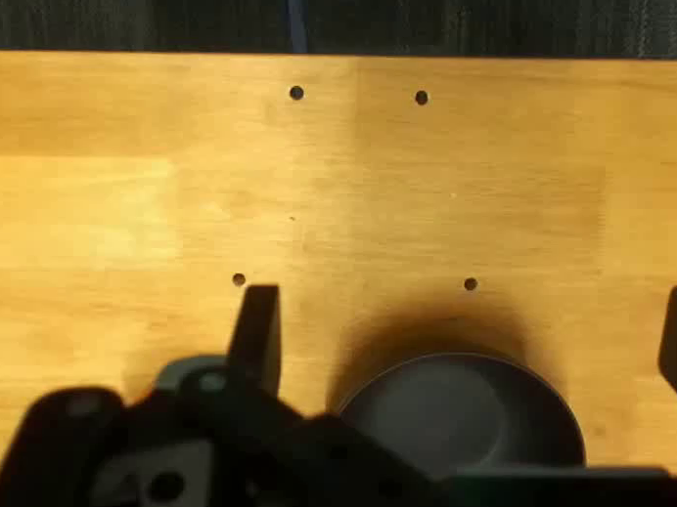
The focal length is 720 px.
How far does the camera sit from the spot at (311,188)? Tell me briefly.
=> The spot at (311,188) sits about 47.6 cm away.
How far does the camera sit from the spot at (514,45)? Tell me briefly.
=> The spot at (514,45) sits about 120.8 cm away.
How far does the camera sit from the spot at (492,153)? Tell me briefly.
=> The spot at (492,153) sits about 46.8 cm away.
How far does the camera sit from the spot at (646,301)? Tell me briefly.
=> The spot at (646,301) sits about 49.4 cm away.
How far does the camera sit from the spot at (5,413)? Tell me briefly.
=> The spot at (5,413) sits about 52.7 cm away.
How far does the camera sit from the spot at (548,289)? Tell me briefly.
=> The spot at (548,289) sits about 49.4 cm away.
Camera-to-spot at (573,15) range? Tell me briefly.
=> Depth: 119.3 cm.
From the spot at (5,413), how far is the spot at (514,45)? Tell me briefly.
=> About 98.9 cm apart.
